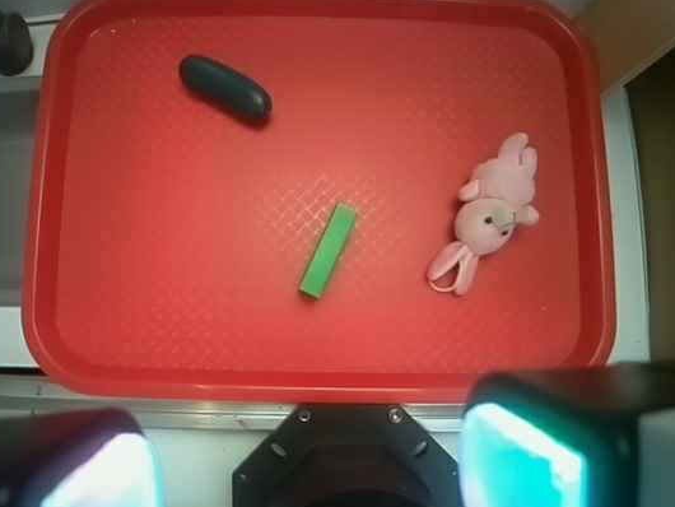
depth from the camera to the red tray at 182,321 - 29.2 cm.
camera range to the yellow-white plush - Not in this picture.
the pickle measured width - 2.6 cm.
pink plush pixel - 489,213
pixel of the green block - 326,249
